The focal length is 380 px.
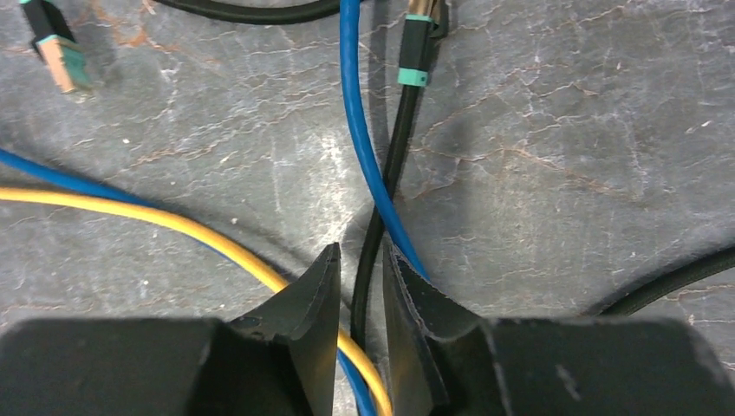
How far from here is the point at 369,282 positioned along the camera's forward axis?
0.523ft

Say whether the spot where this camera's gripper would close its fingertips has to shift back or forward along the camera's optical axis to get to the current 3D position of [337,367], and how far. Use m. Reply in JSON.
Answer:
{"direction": "forward", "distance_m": 0.025}

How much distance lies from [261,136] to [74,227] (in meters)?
0.12

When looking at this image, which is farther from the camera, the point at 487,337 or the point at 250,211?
the point at 250,211

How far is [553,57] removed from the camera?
0.420ft

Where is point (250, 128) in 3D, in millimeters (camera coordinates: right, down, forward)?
(-49, -34, 157)

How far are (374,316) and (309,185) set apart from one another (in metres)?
0.06

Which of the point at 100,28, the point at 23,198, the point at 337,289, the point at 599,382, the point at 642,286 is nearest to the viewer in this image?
the point at 599,382

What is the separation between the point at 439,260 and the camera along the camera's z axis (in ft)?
0.50

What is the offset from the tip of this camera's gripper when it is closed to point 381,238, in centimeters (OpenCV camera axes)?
(0.8, -0.5, 0.5)

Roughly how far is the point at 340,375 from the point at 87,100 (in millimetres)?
173

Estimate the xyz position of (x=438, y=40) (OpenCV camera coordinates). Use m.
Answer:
(0.025, -0.059, 0.131)

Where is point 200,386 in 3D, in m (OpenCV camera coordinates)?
(-0.014, 0.015, 0.031)

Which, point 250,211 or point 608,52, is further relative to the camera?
point 250,211

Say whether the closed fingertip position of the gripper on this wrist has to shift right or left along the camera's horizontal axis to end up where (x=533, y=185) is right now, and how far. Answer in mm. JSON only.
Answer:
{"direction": "right", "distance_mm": 64}

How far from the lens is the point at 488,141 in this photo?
0.14 meters

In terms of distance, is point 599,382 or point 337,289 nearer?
point 599,382

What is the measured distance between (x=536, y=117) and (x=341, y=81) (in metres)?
0.07

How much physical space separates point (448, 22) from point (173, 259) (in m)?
0.16

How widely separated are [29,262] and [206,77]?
0.15m

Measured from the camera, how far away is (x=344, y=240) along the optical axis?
0.525ft

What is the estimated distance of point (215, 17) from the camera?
5.81 inches

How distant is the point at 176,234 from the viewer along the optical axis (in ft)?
0.58

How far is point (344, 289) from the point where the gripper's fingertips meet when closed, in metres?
0.03

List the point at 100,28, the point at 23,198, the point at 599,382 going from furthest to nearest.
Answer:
the point at 23,198 > the point at 100,28 > the point at 599,382

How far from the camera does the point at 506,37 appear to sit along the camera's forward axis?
0.425ft

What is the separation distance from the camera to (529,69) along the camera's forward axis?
0.13 m
